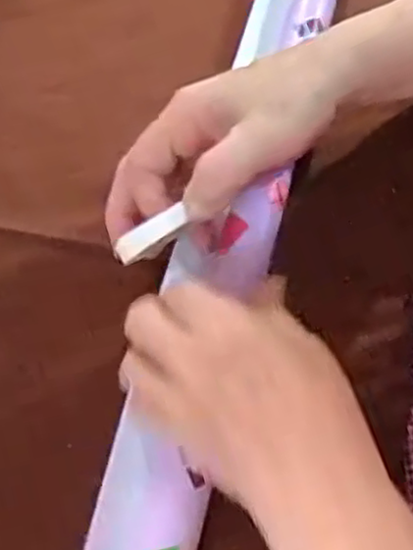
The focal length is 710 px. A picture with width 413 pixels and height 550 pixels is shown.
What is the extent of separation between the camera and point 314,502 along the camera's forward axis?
0.285m

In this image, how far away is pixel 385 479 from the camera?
28.9 centimetres

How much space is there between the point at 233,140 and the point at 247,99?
0.023 m

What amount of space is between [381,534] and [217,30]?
38.8 centimetres

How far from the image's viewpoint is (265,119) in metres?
0.337

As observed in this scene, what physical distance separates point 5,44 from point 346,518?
0.402 meters

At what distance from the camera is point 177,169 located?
14.21 inches

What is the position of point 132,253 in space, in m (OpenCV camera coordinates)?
(-0.035, -0.011, 0.348)

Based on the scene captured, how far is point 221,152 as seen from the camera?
1.104 ft

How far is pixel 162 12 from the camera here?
525 mm

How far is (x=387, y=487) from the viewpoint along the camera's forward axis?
0.289m

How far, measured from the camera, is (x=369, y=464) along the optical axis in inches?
11.41

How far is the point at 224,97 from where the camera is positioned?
34.0cm

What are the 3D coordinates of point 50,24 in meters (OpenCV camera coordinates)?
(-0.111, -0.182, 0.516)

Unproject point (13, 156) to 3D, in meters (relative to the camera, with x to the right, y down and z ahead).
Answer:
(-0.123, -0.078, 0.469)
